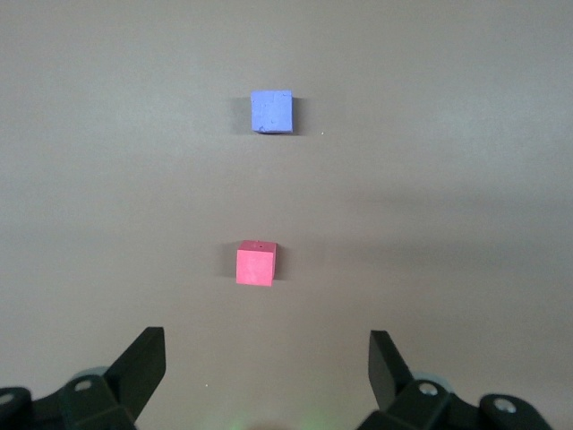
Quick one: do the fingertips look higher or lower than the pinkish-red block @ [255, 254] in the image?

Lower

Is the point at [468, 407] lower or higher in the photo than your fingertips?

Lower

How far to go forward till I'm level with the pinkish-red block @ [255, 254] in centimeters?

~40.3 centimetres

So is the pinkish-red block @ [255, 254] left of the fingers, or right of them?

Left

